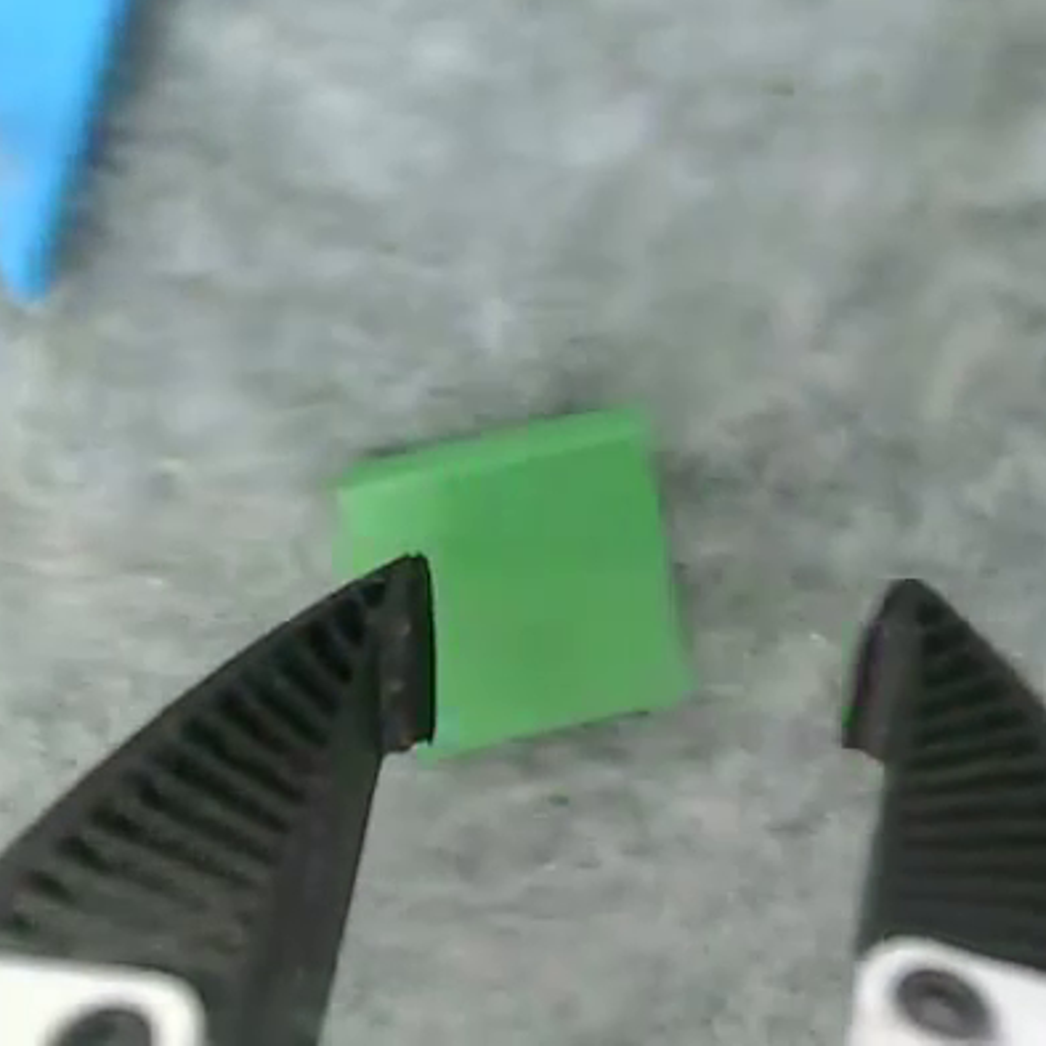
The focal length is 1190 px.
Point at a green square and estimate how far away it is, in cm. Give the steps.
Location: (516, 572)
Endpoints: (477, 438), (543, 731)
Span in pixels = sqrt((543 - 477)**2 + (731 - 438)**2) = 300 px
Real span ~ 3.6 cm
Distance = focal length * real span / span in pixels = 1190 * 3.6 / 300 = 14.3 cm
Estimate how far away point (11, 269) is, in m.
0.127
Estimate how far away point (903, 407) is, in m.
0.147
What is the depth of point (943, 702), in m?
0.103
